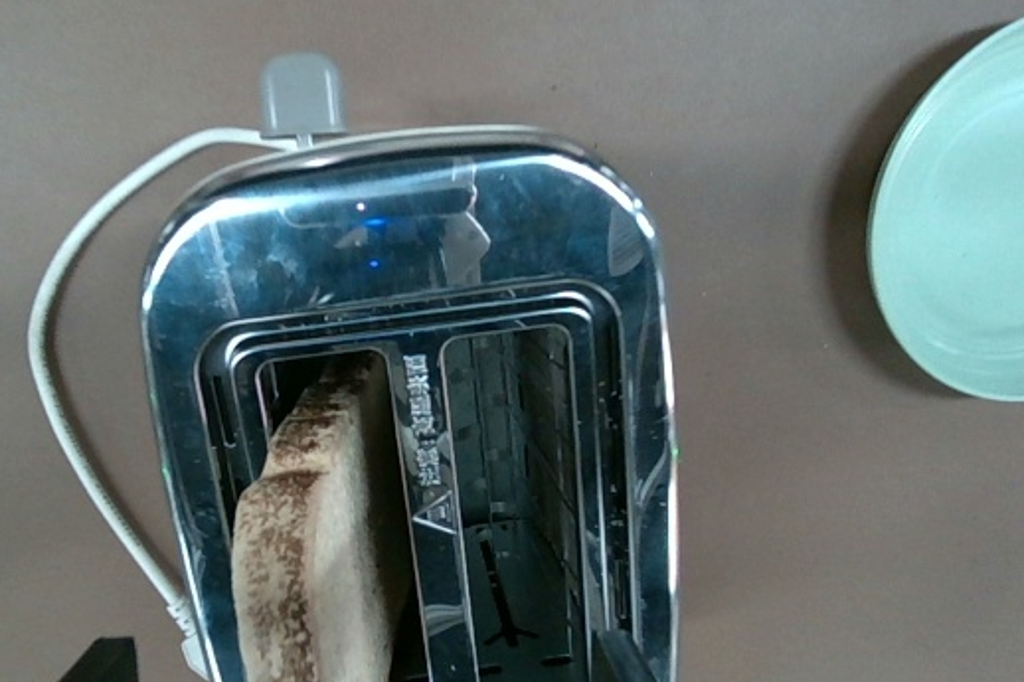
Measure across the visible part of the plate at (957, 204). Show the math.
Real size ≈ 16.4 cm
Edge pixels: (955, 66), (955, 388)
Apparent size = 388 − 66 = 322 px
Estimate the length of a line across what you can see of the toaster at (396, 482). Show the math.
Real size ≈ 14.6 cm
Edge pixels: (171, 497), (672, 465)
Apparent size = √((672 − 171)² + (497 − 465)²) = 502 px
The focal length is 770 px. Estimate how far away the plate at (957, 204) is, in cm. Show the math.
Depth = focal length × real size ÷ apparent size = 770 × 16.4 ÷ 322 = 39.2 cm
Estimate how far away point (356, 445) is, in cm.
22.8
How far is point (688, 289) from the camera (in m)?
0.401
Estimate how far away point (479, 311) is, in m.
0.208
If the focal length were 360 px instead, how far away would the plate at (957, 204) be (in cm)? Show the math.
Depth = focal length × real size ÷ apparent size = 360 × 16.4 ÷ 322 = 18.3 cm
